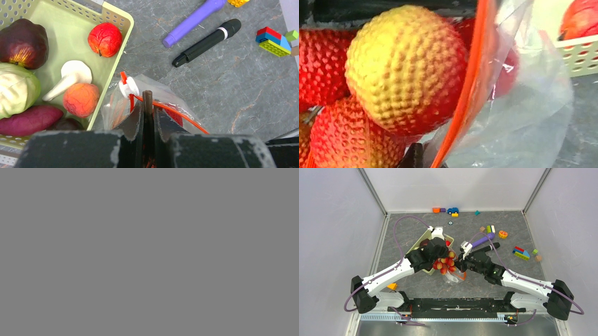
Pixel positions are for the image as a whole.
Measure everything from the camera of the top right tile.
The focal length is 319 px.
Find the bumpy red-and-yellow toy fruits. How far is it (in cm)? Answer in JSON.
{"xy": [407, 68], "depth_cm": 9.0}
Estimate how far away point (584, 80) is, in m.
0.33
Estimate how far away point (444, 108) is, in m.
0.10
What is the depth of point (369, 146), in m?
0.11
